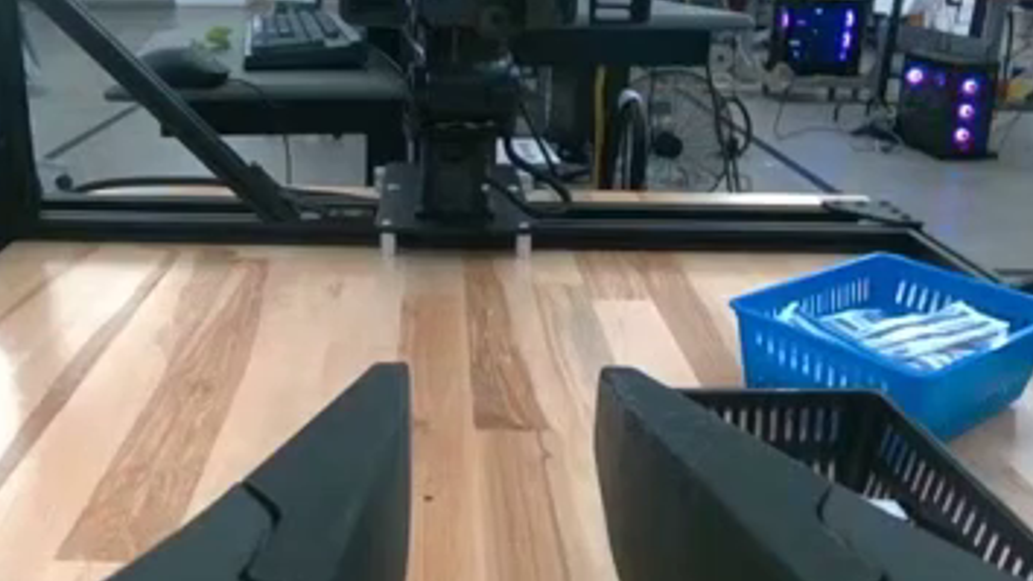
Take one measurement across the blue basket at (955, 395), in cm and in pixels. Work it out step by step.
Actual size ≈ 15.0 cm
Edges: (735, 298), (1029, 375)
Size in the image = √((1029 - 735)² + (375 - 298)²) = 304 px
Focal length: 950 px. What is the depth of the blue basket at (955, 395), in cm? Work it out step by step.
Depth = focal length · actual size / size in the image = 950 · 15.0 / 304 = 46.9 cm
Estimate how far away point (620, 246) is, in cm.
77.1
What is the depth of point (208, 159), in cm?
76.2
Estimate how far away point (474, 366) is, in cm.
55.4
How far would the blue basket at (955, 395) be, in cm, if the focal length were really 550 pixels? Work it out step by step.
Depth = focal length · actual size / size in the image = 550 · 15.0 / 304 = 27.1 cm
